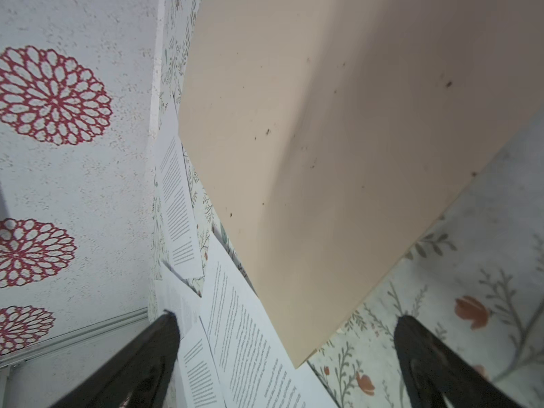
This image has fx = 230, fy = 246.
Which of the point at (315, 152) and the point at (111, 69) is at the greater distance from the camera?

point at (111, 69)

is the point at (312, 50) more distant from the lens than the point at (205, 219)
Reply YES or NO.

NO

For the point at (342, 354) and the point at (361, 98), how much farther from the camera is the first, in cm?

3.2

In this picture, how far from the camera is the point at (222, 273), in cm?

29.3

